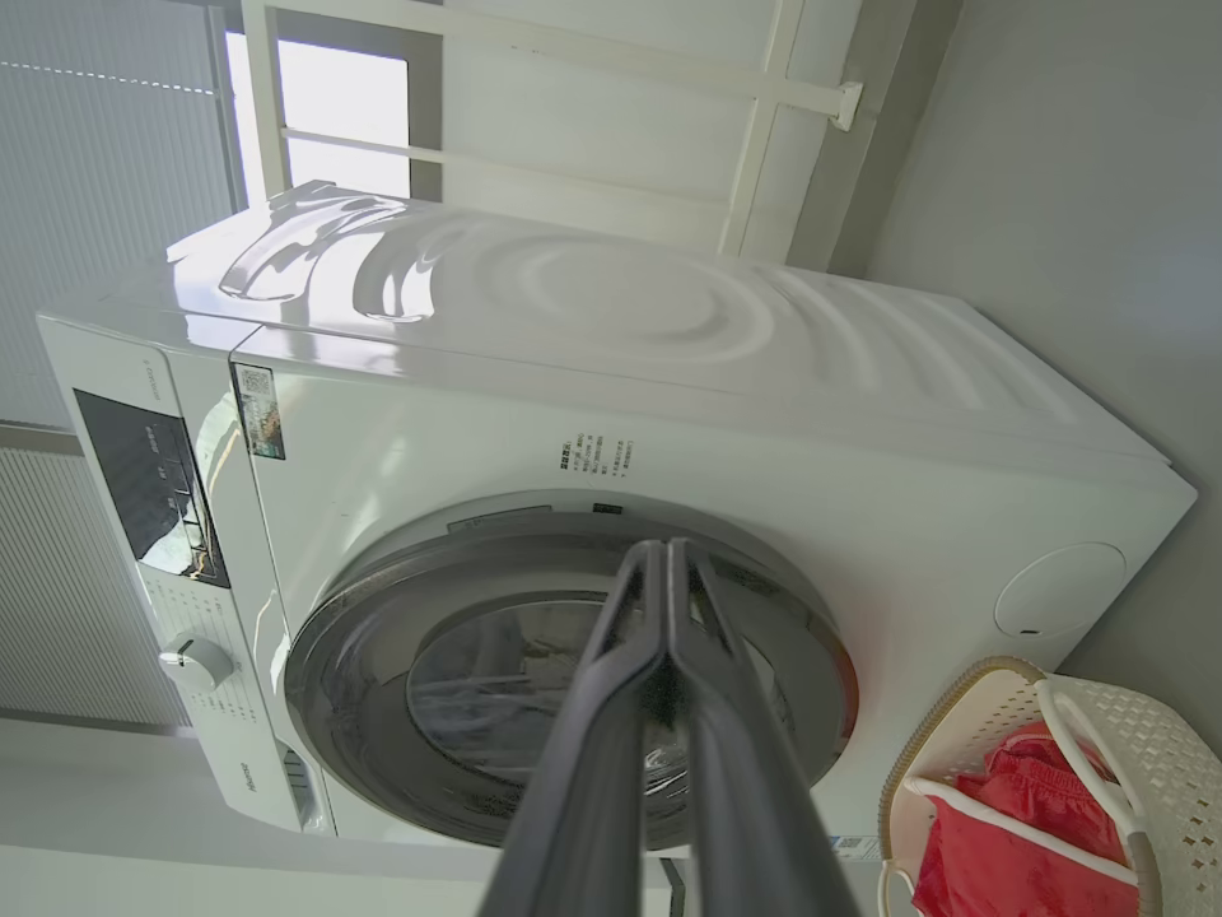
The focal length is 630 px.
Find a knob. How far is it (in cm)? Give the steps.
Location: (196, 664)
Opposite edges: (173, 641), (217, 685)
Span in the image = sqrt((217 - 173)^2 + (685 - 641)^2) = 62 px
True span ≈ 5.3 cm
Depth = focal length * true span / span in the image = 630 * 5.3 / 62 = 53.9 cm
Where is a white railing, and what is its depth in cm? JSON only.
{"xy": [763, 84], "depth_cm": 109.5}
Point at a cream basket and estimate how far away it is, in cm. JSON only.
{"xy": [1203, 851], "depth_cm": 34.5}
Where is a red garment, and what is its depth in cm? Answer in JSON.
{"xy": [988, 876], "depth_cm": 47.6}
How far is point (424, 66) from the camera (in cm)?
113.9
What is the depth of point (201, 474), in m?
0.439
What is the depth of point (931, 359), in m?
0.581
